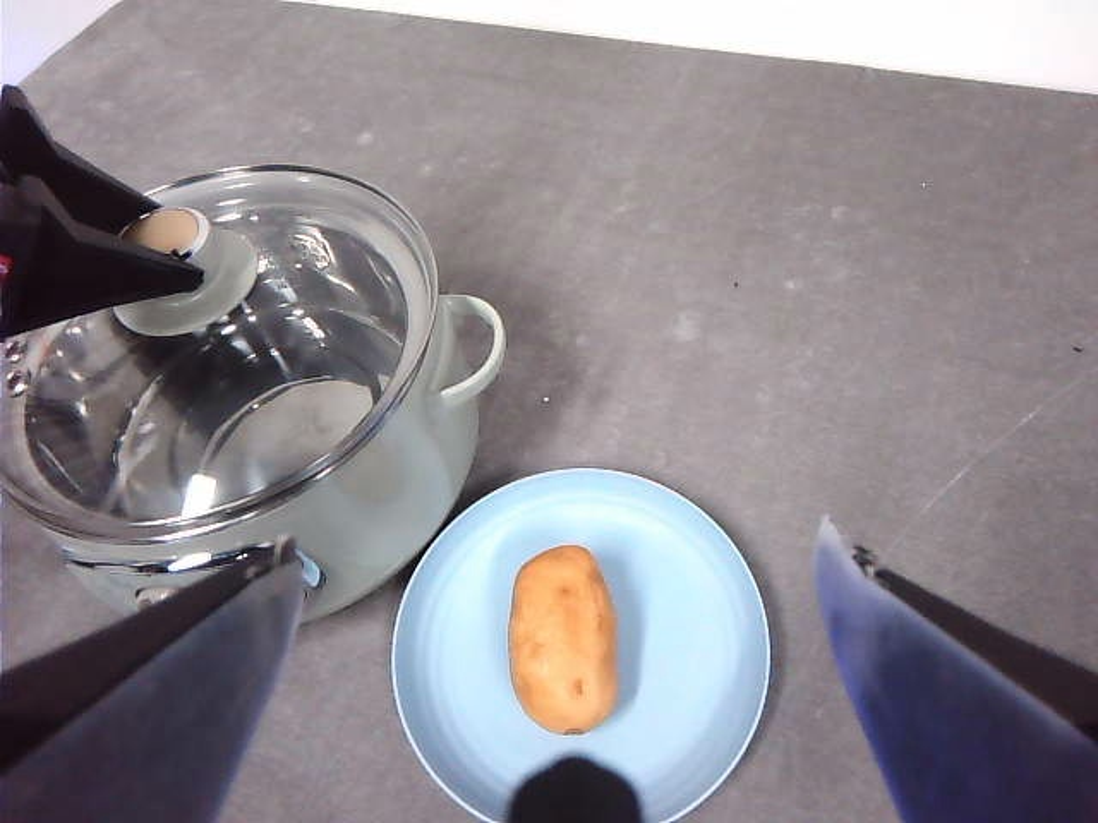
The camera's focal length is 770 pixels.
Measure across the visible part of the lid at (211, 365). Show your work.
Real size: about 23.9 cm
Endpoints: (52, 527), (381, 194)
Apparent size = sqrt((381 - 52)^2 + (527 - 194)^2) = 468 px
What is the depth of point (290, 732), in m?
0.422
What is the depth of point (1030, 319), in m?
0.523
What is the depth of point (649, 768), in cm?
39.0
